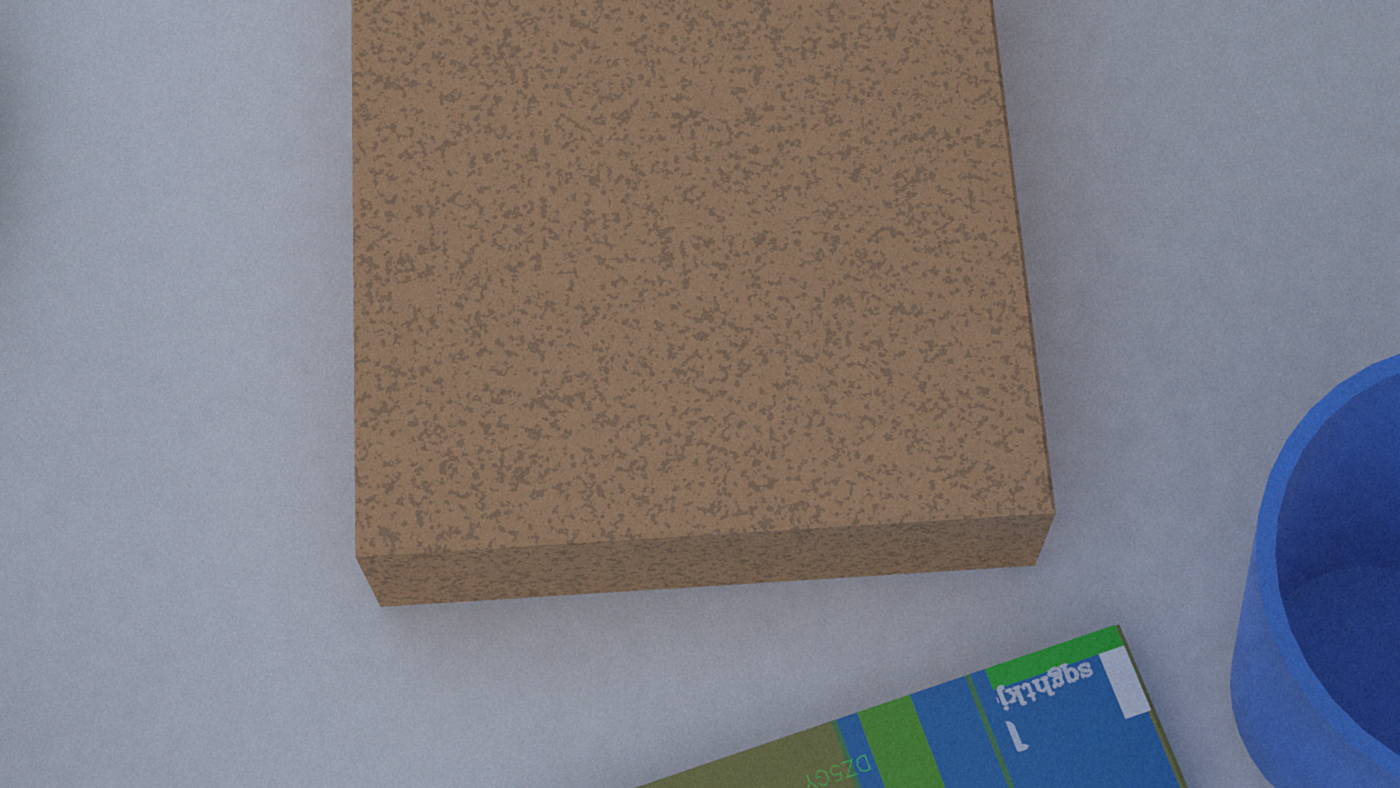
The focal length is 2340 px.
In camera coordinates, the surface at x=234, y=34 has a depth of 48.8 cm.
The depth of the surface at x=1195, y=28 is 48.6 cm.
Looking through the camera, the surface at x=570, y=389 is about 42.3 cm away.
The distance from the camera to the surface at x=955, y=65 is 44.6 cm.
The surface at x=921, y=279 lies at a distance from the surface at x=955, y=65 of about 4.5 cm.
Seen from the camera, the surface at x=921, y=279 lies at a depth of 43.0 cm.
